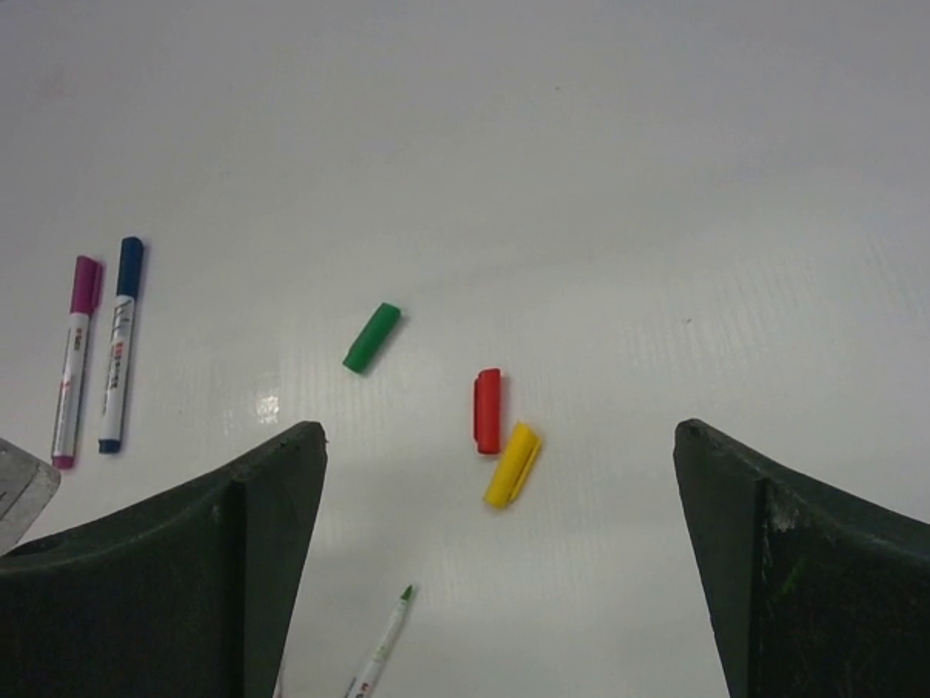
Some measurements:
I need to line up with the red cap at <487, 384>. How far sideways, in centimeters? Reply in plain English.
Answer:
Something like 0.7 cm left.
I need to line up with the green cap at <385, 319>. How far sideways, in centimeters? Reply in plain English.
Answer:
Something like 6.2 cm left.
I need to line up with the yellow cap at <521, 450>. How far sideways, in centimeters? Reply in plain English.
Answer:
Something like 1.0 cm right.
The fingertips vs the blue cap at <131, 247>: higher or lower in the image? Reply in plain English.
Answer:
In the image, the fingertips appear lower than the blue cap at <131, 247>.
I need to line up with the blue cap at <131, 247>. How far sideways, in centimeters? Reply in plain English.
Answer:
Something like 24.0 cm left.
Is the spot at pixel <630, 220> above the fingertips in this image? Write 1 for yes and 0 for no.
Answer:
1.
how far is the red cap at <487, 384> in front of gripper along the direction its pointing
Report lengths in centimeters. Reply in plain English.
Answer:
That'd be 10.3 cm.
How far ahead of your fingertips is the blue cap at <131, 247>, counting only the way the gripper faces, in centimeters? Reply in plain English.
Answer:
Still 22.5 cm.
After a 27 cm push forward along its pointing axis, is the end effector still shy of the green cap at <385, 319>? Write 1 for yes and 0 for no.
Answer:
0
